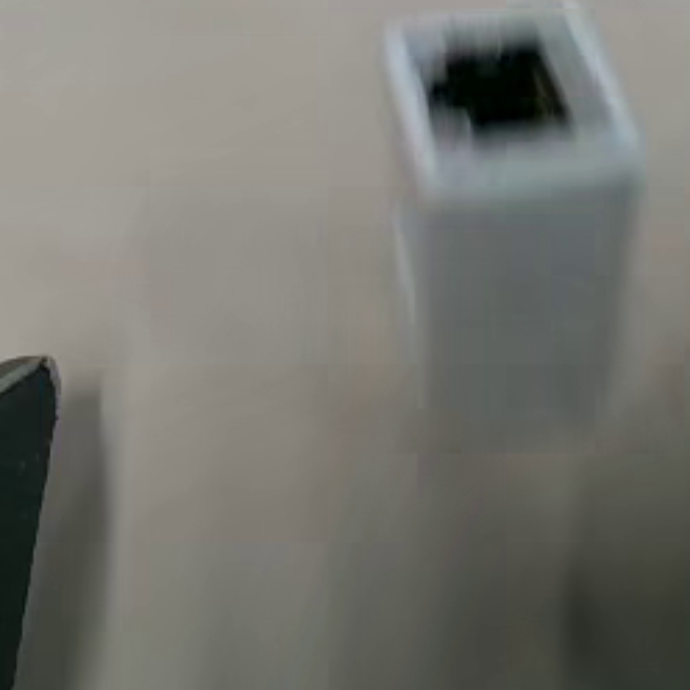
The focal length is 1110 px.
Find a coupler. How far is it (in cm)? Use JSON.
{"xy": [516, 196], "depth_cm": 8.5}
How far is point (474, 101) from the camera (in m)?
0.094
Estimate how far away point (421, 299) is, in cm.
9.3
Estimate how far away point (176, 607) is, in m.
0.095
